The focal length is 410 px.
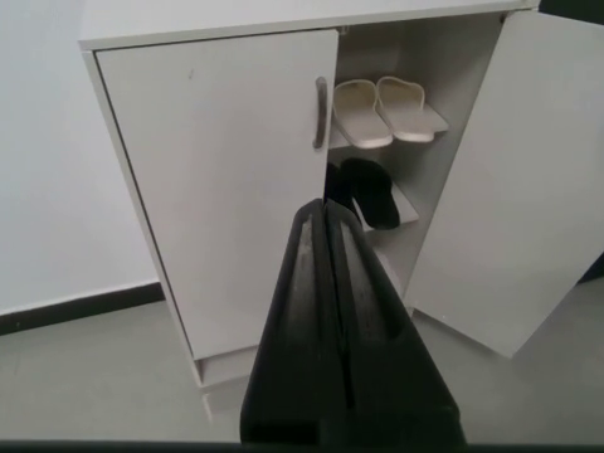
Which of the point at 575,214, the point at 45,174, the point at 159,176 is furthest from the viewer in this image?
the point at 45,174

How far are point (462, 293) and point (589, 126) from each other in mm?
391

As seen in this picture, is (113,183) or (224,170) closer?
(224,170)

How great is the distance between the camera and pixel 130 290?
1011mm

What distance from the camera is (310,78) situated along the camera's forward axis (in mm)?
466

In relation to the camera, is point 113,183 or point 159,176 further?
point 113,183

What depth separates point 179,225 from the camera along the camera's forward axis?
1.818 feet

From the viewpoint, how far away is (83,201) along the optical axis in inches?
31.74

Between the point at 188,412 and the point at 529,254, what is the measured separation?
0.750m

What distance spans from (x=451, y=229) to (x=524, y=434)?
1.693ft

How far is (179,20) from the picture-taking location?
39.6 cm

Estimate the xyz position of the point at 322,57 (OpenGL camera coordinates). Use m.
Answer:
(0.022, 0.185, -0.452)

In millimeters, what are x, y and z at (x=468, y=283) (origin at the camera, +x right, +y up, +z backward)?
(317, -109, -794)

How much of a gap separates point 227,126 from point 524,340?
27.07 inches

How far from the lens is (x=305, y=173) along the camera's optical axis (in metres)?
0.560

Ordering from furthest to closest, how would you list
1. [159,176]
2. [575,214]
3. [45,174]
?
[45,174], [575,214], [159,176]

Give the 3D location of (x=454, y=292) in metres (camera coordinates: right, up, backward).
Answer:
(0.304, -0.131, -0.831)

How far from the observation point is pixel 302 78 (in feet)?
1.517

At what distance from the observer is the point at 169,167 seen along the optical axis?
0.485 m

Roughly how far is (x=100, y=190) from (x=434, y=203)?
64.4 centimetres

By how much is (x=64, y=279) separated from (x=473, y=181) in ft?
2.906

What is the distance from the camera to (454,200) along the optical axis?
705 mm

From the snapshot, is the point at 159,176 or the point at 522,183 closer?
the point at 159,176
